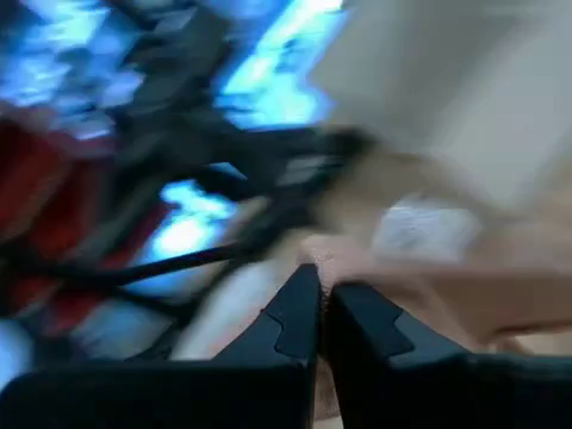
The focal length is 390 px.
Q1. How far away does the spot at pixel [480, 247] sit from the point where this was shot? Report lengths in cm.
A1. 49.5 centimeters

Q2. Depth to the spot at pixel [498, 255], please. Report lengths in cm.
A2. 47.5 centimeters

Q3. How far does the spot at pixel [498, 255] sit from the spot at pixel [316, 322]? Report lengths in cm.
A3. 47.9 centimeters

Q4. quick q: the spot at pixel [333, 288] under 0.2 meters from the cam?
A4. yes

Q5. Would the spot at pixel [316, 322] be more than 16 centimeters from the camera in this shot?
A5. no

